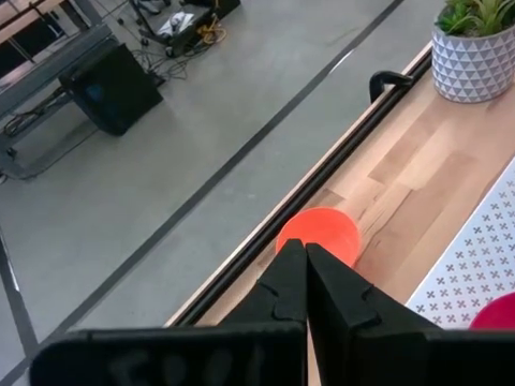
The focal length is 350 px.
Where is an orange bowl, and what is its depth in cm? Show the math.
Position in the image: (322, 225)
Endpoints: (284, 226), (359, 241)
Apparent size = sqrt((359 - 284)^2 + (241 - 226)^2) = 76 px
Real size ≈ 11.3 cm
Distance = focal length * real size / apparent size = 350 * 11.3 / 76 = 52.0 cm
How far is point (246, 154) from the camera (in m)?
2.008
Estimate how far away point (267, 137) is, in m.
2.040
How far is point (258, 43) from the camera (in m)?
2.736
